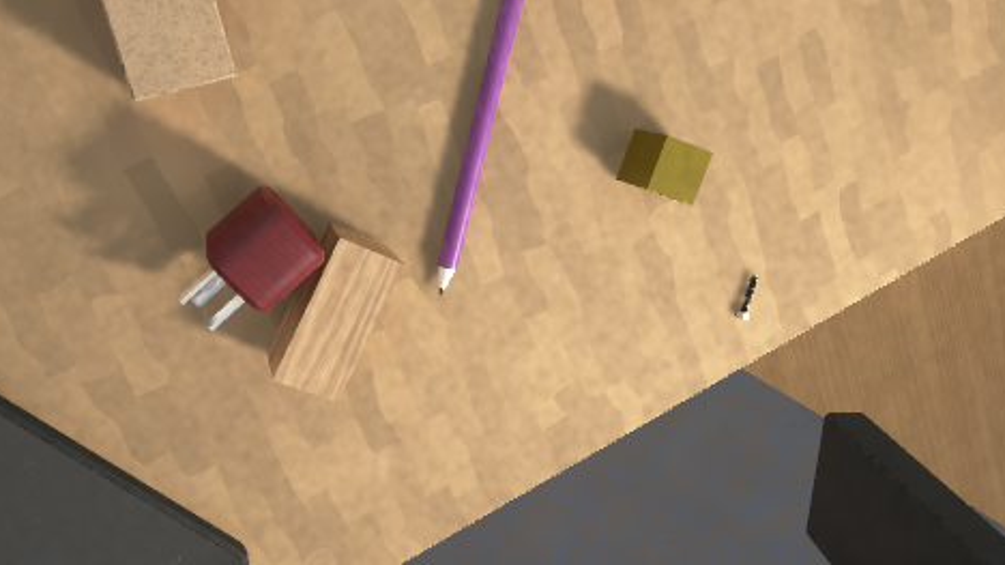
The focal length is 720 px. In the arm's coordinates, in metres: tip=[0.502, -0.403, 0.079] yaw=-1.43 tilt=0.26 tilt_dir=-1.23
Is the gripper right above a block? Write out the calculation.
Block: pixel (333, 314)
Where the gripper would land: (283, 218)
Error right in the image ~ 0.017 m
Error up in the image ~ -0.037 m
Image right, in the arm's axes = (cos(yaw), sin(yaw)) = (cos(-1.43), sin(-1.43)) = (0.140, -0.990)
Image up, in the arm's axes = (-sin(yaw), cos(yaw)) = (0.990, 0.140)
Move = error right * image right + error up * image up = 0.017 * (0.140, -0.990) + (-0.037) * (0.990, 0.140) = (-0.034, -0.022) m
Goal = tip + move = (0.502, -0.403) + (-0.034, -0.022) = (0.468, -0.425) m
Distance to move = sqrt((-0.034)**2 + (-0.022)**2) = 0.040 m
Lined up (within 0.02 m)? 0.040 >= 0.02, so no
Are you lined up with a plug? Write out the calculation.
Plug: pixel (256, 254)
Where the gripper would land: (283, 218)
Error right in the image ~ -0.009 m
Error up in the image ~ -0.011 m
Image right, in the arm's axes = (cos(yaw), sin(yaw)) = (cos(-1.43), sin(-1.43)) = (0.140, -0.990)
Image up, in the arm's axes = (-sin(yaw), cos(yaw)) = (0.990, 0.140)
Move = error right * image right + error up * image up = -0.009 * (0.140, -0.990) + (-0.011) * (0.990, 0.140) = (-0.012, 0.007) m
Goal = tip + move = (0.502, -0.403) + (-0.012, 0.007) = (0.490, -0.396) m
Distance to move = sqrt((-0.012)**2 + 0.007**2) = 0.014 m
Lined up (within 0.02 m)? 0.014 < 0.02, so yes
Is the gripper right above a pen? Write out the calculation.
Pen: pixel (484, 119)
Where the gripper would land: (283, 218)
Error right in the image ~ 0.074 m
Error up in the image ~ 0.027 m
Image right, in the arm's axes = (cos(yaw), sin(yaw)) = (cos(-1.43), sin(-1.43)) = (0.140, -0.990)
Image up, in the arm's axes = (-sin(yaw), cos(yaw)) = (0.990, 0.140)
Move = error right * image right + error up * image up = 0.074 * (0.140, -0.990) + 0.027 * (0.990, 0.140) = (0.037, -0.069) m
Goal = tip + move = (0.502, -0.403) + (0.037, -0.069) = (0.539, -0.472) m
Distance to move = sqrt(0.037**2 + (-0.069)**2) = 0.078 m
Lined up (within 0.02 m)? 0.078 >= 0.02, so no
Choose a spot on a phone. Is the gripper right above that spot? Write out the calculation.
Phone: pixel (18, 473)
Where the gripper would land: (283, 218)
Error right in the image ~ -0.086 m
Error up in the image ~ -0.089 m
Image right, in the arm's axes = (cos(yaw), sin(yaw)) = (cos(-1.43), sin(-1.43)) = (0.140, -0.990)
Image up, in the arm's axes = (-sin(yaw), cos(yaw)) = (0.990, 0.140)
Move = error right * image right + error up * image up = -0.086 * (0.140, -0.990) + (-0.089) * (0.990, 0.140) = (-0.100, 0.073) m
Goal = tip + move = (0.502, -0.403) + (-0.100, 0.073) = (0.402, -0.330) m
Distance to move = sqrt((-0.100)**2 + 0.073**2) = 0.124 m
Lined up (within 0.02 m)? 0.124 >= 0.02, so no
